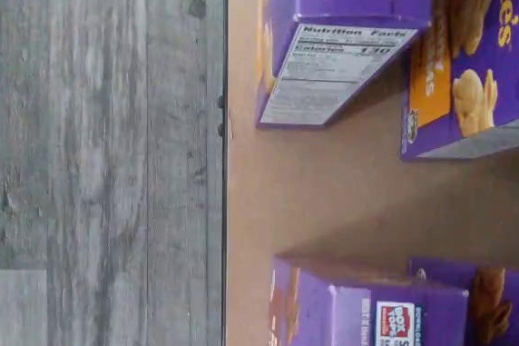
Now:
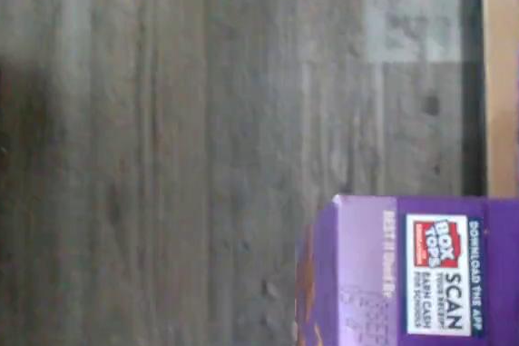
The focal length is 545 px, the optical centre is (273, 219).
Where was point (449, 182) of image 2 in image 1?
[215, 90]
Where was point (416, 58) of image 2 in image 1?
out of view
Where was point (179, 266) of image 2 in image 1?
out of view
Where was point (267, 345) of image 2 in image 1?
[8, 266]
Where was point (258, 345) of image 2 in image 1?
out of view
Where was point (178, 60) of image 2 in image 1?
out of view
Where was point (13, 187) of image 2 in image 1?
out of view
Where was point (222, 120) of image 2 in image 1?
out of view
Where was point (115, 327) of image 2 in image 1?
out of view
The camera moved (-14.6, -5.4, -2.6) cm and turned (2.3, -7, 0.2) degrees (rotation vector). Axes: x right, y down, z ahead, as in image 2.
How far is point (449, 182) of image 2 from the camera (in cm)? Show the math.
In image 1: (215, 90)
Lens distortion: small
Corrected for the turn = (215, 90) rotated by (-2.3, 7, -0.2) degrees = (282, 114)
Shift in x = 282 - 449 = -167 px
Pixels from centre = 282 - 273 = 9 px
Depth = (focal length * move right - pixels from centre * move ahead) / shift = (545 * (-14.6) - 9 * (-2.6)) / (-167) = (-7957 - (-23.4)) / (-167) = -7933.6 / (-167) = 47.5 cm
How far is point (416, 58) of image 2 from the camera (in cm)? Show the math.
In image 1: out of view, so can't triangulate
Depth by eye ≈ 48.2 cm
